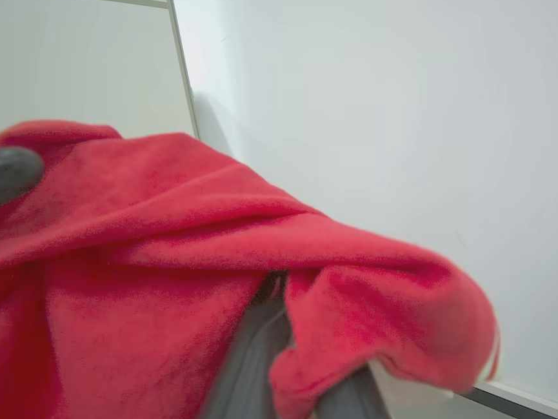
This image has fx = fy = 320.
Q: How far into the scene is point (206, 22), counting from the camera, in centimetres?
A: 91.5 centimetres
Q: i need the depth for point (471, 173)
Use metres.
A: 0.527 metres
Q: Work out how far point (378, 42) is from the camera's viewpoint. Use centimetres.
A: 58.9 centimetres
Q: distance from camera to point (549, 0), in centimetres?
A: 40.0 centimetres
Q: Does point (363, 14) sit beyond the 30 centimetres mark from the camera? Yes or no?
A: yes
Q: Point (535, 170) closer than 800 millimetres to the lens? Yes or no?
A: yes
